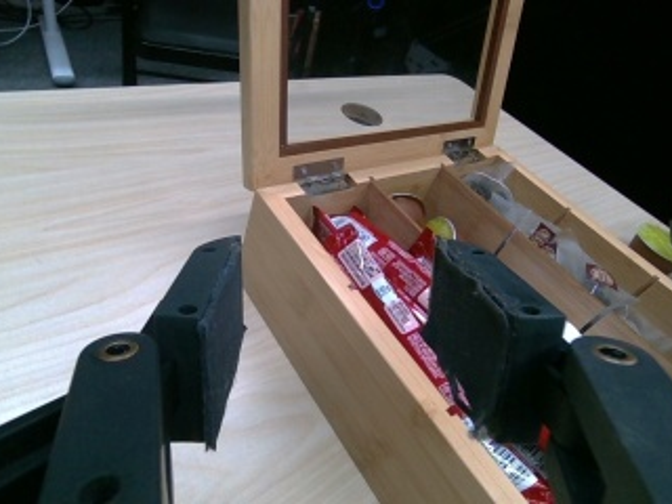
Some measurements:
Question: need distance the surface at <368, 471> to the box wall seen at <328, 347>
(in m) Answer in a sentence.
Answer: The 3D distance between the surface at <368, 471> and the box wall seen at <328, 347> comes to 0.064 m.

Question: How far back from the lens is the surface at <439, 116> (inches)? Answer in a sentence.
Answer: The surface at <439, 116> has a depth from the camera of 13.5 in.

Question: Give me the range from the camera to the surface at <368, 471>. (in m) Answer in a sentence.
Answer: Along the camera's viewing axis, the surface at <368, 471> is 0.227 m out.

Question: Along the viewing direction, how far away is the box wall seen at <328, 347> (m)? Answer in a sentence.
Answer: The box wall seen at <328, 347> appears at a camera distance of 0.230 m.

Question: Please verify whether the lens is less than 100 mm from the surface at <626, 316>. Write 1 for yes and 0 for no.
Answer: 0

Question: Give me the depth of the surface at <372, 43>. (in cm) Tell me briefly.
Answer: The depth of the surface at <372, 43> is 28.8 cm.

